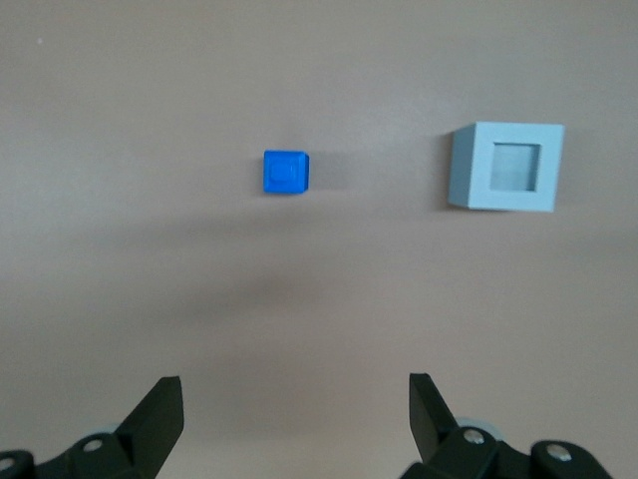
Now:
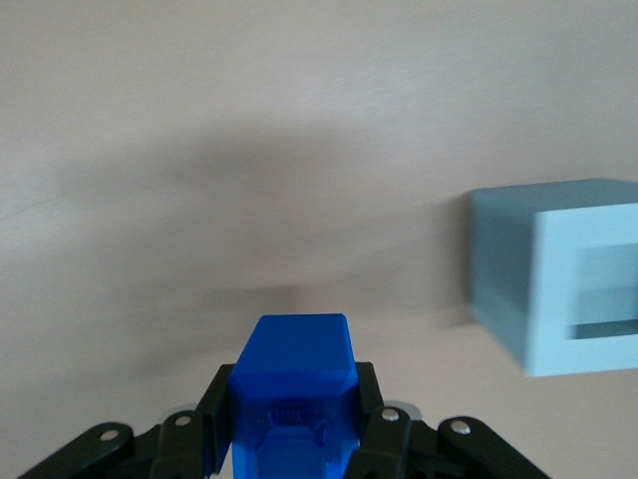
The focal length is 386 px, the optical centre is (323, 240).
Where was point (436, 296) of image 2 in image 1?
[428, 189]
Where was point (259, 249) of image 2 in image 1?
[333, 149]
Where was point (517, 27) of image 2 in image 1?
[482, 47]
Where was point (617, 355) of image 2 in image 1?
[513, 201]
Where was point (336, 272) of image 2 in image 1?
[373, 167]
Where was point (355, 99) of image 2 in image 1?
[395, 73]
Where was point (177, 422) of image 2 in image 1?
on the gripper
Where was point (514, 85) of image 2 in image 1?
[479, 76]
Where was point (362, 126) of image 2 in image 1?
[397, 88]
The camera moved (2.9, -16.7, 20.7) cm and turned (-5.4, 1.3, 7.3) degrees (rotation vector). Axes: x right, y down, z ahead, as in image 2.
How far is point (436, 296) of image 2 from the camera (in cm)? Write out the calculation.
Same point in image 1: (428, 189)
Lens distortion: small
Without the rotation = (428, 189) rotated by (5.4, -1.3, -7.3) degrees = (411, 139)
Shift in y = 139 − 296 = -157 px
Pixels from centre = 139 − 240 = -101 px
Depth = (focal length × move down − pixels from centre × move ahead) / shift = (386 × (-16.7) − (-101) × 20.7) / (-157) = (-6446.2 − (-2090.7)) / (-157) = -4355.5 / (-157) = 27.7 cm
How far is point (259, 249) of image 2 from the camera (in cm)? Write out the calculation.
Same point in image 1: (333, 149)
Lens distortion: small
Without the rotation = (333, 149) rotated by (5.4, -1.3, -7.3) degrees = (310, 110)
Shift in y = 110 − 249 = -139 px
Pixels from centre = 110 − 240 = -130 px
Depth = (focal length × move down − pixels from centre × move ahead) / shift = (386 × (-16.7) − (-130) × 20.7) / (-139) = (-6446.2 − (-2691)) / (-139) = -3755.2 / (-139) = 27.0 cm
